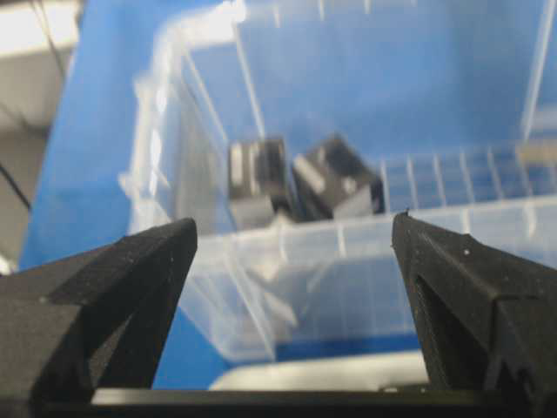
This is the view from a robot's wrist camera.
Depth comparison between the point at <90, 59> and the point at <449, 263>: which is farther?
point at <90, 59>
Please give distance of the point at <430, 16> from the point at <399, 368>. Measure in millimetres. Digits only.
235
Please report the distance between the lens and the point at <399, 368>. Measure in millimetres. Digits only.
361
